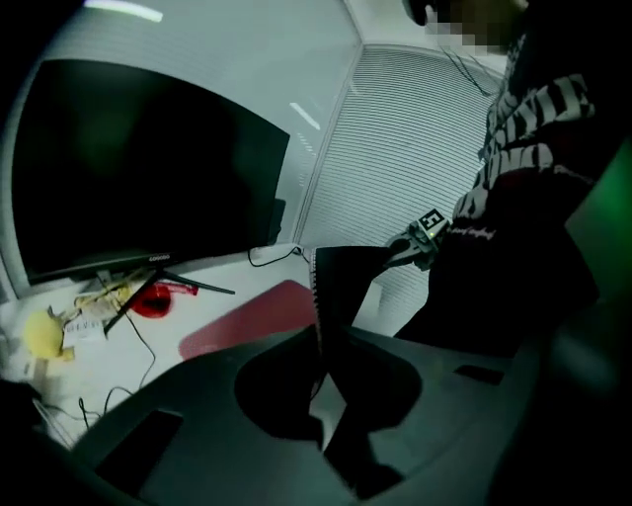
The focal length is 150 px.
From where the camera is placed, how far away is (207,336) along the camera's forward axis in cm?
23.6

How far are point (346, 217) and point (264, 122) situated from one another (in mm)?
631

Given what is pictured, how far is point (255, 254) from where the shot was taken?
2.118 feet

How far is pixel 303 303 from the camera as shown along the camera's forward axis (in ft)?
1.450

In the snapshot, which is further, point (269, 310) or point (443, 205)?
point (443, 205)

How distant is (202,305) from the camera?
29.8 cm

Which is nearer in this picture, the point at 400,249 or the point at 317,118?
the point at 400,249

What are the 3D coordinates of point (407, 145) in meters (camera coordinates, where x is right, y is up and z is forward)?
(0.470, 0.567, 0.620)

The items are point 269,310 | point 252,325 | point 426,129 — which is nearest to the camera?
point 252,325

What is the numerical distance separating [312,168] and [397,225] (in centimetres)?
59.2

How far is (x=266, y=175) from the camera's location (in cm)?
38.9

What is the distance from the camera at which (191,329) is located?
0.231m

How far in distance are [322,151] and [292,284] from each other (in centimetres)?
78.3

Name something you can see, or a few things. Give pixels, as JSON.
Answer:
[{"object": "black monitor", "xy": [148, 167]}]

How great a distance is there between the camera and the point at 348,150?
29.89 inches

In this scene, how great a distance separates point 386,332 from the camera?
0.825 meters

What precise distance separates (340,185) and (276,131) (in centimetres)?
53.7

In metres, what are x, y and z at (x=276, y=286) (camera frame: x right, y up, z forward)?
(-0.139, -0.112, 0.487)
